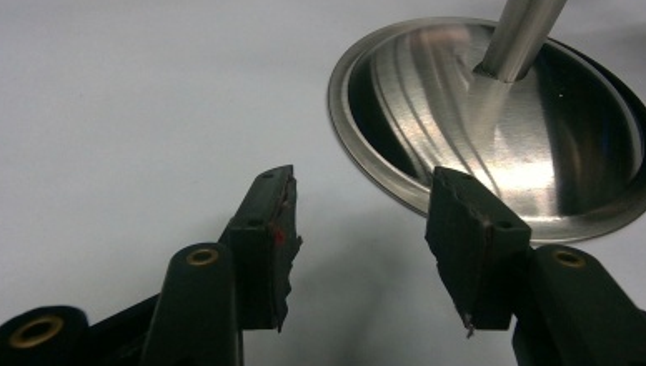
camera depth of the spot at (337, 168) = 13.9 cm.
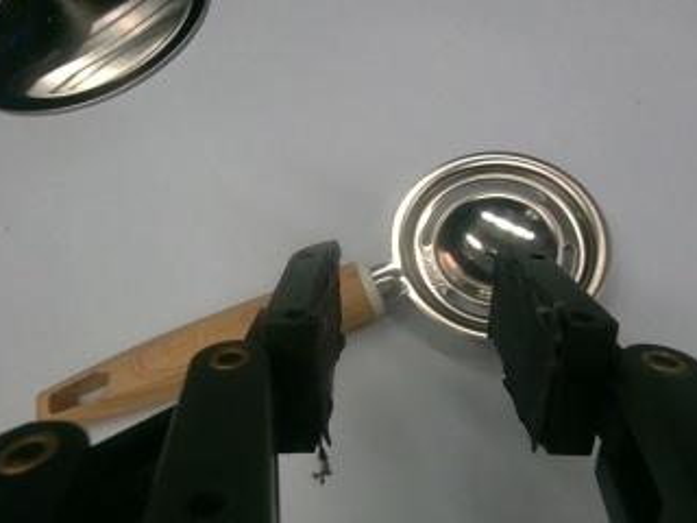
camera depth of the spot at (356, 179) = 19.9 cm.
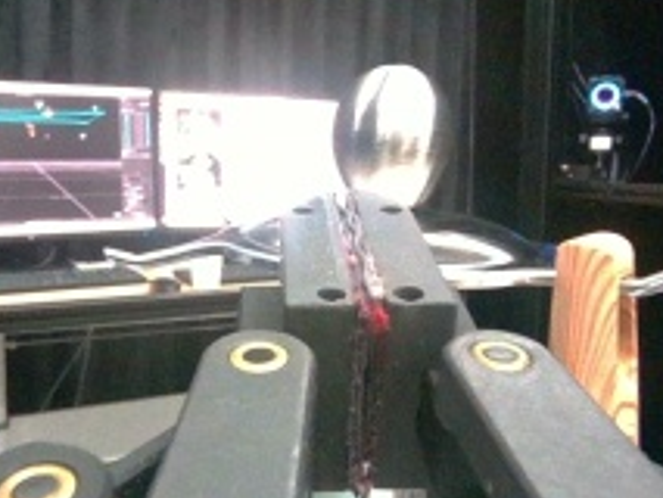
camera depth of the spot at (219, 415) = 6.4 cm.
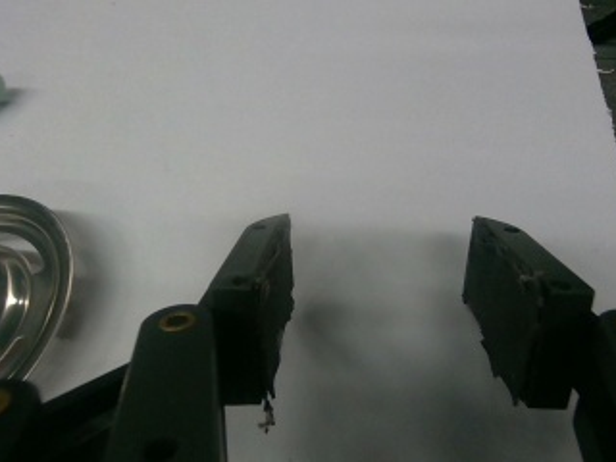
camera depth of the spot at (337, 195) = 13.5 cm.
